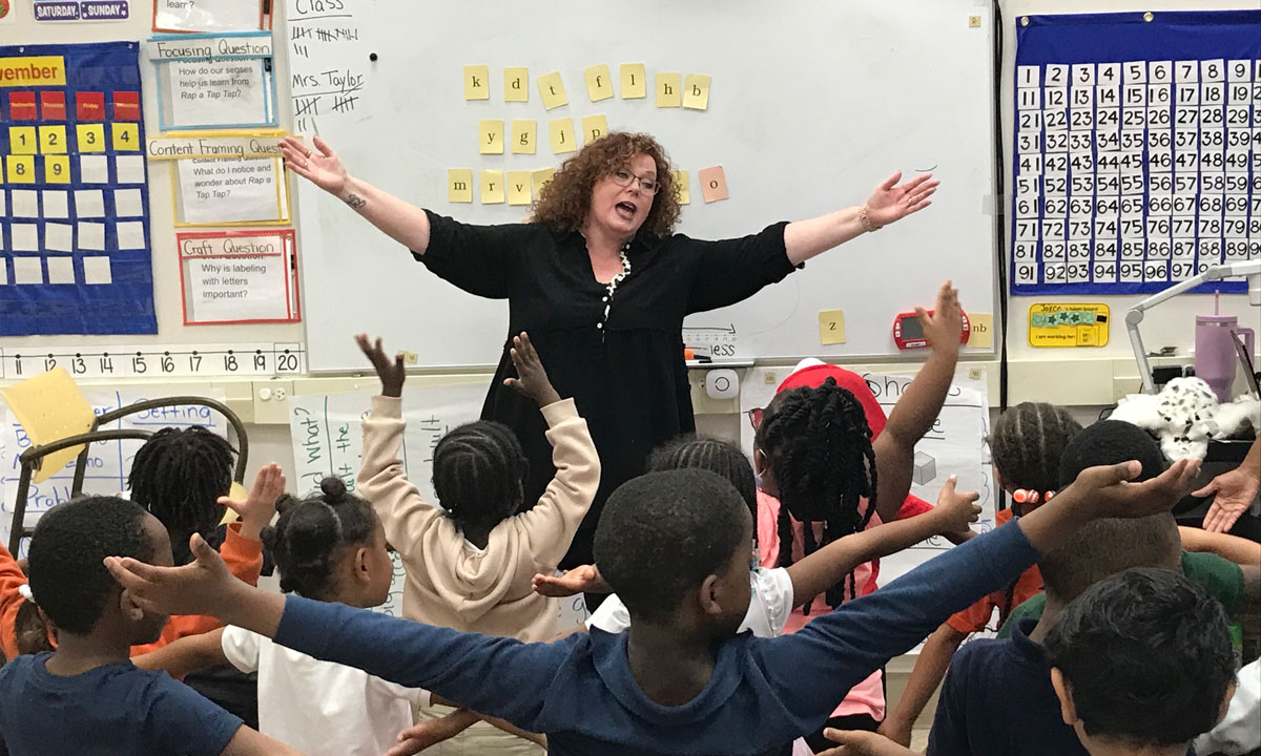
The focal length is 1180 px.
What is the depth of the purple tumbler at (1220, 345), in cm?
321.5
